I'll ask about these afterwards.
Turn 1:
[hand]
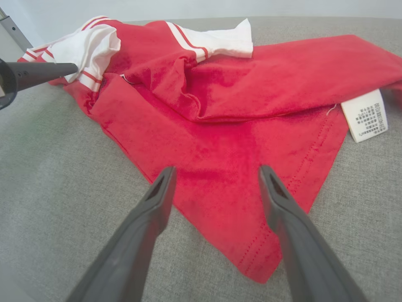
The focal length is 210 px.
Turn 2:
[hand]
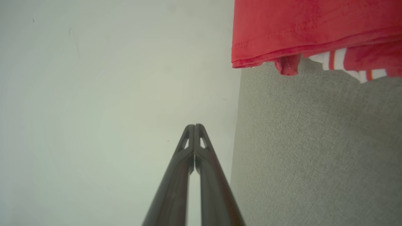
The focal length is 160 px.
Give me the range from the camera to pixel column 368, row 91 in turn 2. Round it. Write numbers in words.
Eleven centimetres.
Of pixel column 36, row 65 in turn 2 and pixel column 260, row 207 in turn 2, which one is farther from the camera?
Pixel column 36, row 65 in turn 2.
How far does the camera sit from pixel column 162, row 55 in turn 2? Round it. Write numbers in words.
Fifty-two centimetres.
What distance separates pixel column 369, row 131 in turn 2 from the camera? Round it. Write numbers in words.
Eleven centimetres.
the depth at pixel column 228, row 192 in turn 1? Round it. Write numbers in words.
Fourteen centimetres.
